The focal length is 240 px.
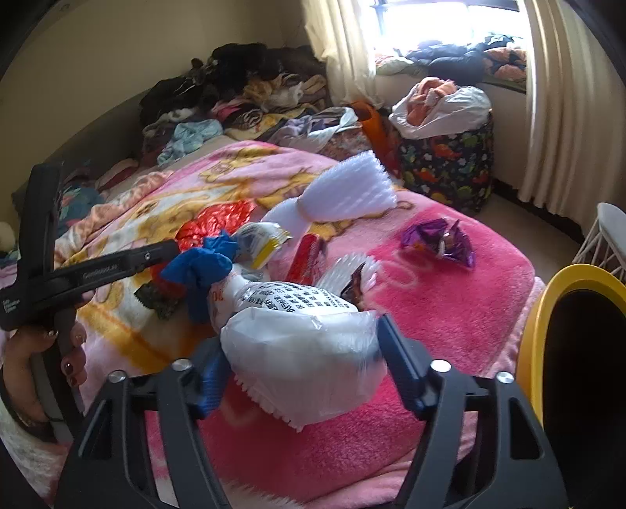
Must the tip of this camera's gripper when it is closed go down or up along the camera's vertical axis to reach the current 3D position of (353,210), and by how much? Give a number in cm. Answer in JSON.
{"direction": "up", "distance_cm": 7.5}

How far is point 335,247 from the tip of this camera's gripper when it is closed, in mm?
144

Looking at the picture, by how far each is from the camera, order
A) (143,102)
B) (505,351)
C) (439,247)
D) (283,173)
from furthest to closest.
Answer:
(143,102), (283,173), (439,247), (505,351)

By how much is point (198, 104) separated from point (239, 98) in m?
0.287

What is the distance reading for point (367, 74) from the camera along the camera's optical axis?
1236 mm

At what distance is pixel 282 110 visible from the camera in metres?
1.451

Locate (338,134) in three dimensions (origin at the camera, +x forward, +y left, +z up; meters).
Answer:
(1.197, -0.145, 0.673)

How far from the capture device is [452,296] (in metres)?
0.186

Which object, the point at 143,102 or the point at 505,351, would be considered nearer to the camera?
the point at 505,351

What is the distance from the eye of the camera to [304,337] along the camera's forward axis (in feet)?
0.301

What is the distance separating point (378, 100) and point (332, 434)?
5.939 ft

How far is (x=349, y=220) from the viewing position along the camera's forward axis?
29.7 cm

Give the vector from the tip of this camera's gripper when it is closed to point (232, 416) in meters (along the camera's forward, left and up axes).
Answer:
(0.008, 0.057, -0.078)

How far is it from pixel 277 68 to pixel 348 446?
179.3 cm

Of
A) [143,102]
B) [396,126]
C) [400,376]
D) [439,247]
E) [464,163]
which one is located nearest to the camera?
[400,376]

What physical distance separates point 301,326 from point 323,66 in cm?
196.8

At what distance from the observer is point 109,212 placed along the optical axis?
1.739 feet

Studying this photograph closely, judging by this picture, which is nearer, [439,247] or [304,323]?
[304,323]

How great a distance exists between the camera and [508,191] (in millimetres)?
956

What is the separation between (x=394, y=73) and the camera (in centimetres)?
117.6

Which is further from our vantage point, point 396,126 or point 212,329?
point 396,126

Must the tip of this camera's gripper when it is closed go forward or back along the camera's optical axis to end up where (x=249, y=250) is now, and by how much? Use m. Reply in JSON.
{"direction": "forward", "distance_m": 0.057}

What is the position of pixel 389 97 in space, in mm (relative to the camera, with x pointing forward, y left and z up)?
(1335, -538, 1102)

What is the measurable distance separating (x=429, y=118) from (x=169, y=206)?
99.8 centimetres

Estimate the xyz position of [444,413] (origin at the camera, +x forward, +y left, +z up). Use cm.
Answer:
(4.9, -3.7, -4.4)

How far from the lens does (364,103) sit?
1.340 meters

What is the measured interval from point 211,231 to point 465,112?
100.9 centimetres
